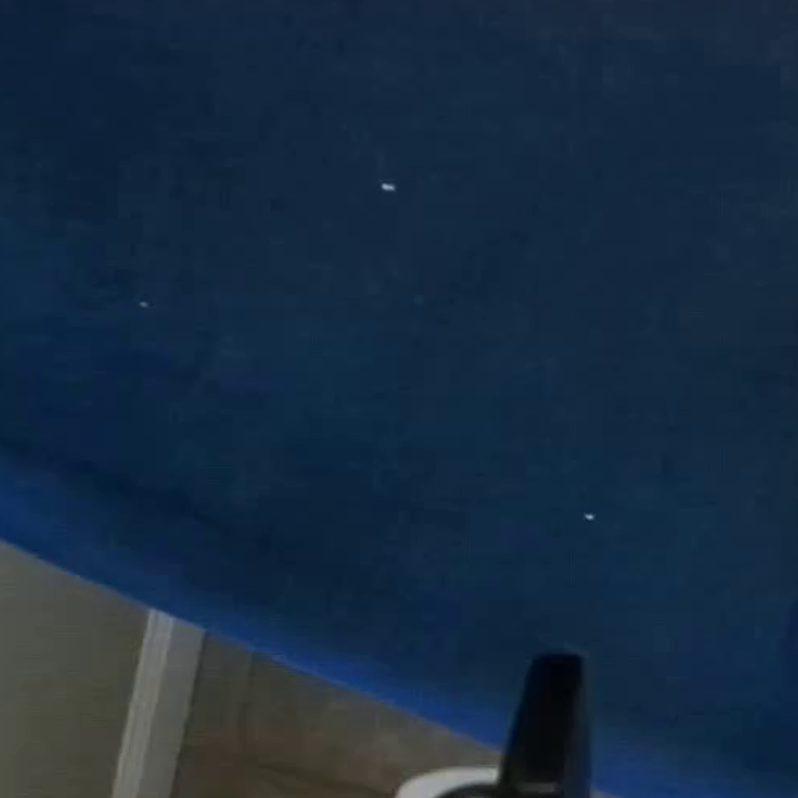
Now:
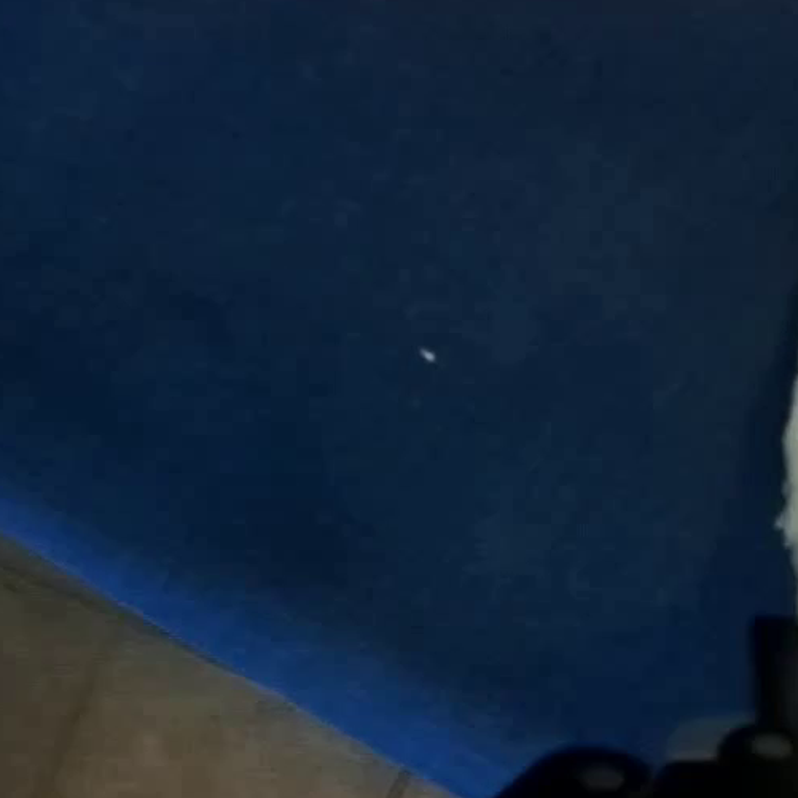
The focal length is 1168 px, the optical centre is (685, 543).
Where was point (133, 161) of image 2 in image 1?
[388, 435]
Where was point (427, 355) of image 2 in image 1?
[589, 517]
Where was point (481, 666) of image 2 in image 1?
[660, 716]
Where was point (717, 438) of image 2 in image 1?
[787, 532]
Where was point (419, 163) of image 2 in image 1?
[561, 397]
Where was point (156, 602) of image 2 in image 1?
[446, 711]
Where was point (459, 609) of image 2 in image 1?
[638, 680]
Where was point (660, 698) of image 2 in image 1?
[785, 717]
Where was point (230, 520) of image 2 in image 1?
[482, 648]
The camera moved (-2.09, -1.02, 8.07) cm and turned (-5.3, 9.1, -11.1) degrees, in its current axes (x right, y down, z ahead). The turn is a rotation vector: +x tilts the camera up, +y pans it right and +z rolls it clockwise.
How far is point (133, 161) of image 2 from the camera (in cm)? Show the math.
Match in image 1: (388, 435)
Lens distortion: small
Corrected for the turn = (388, 435) rotated by (5.3, -9.1, 11.1) degrees = (215, 238)
Disparity in x = 215 − 133 = 82 px
Pixels from centre = 215 − 685 = -470 px
Depth = (focal length × move right − pixels from centre × move ahead) / disparity = (1168 × (-2.09) − (-470) × 8.07) / 82 = (-2441.12 − (-3792.9)) / 82 = 1351.78 / 82 = 16.5 cm
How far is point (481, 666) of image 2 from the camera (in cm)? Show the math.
Match in image 1: (660, 716)
Lens distortion: small
Corrected for the turn = (660, 716) rotated by (5.3, -9.1, 11.1) degrees = (451, 583)
Disparity in y = 583 − 666 = -83 px
Pixels from centre = 583 − 543 = 40 px
Depth = (focal length × move down − pixels from centre × move ahead) / disparity = (1168 × (-1.02) − 40 × 8.07) / (-83) = (-1191.36 − 322.8) / (-83) = -1514.16 / (-83) = 18.2 cm
